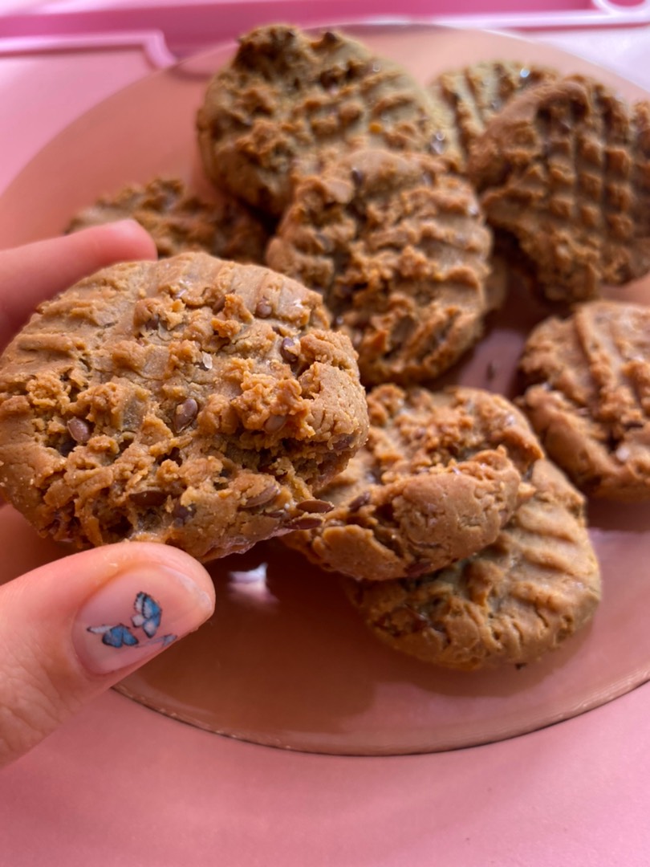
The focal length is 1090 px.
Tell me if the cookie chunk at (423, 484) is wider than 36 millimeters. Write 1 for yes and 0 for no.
1
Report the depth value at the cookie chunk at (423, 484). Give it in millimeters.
Looks like 219 millimeters.
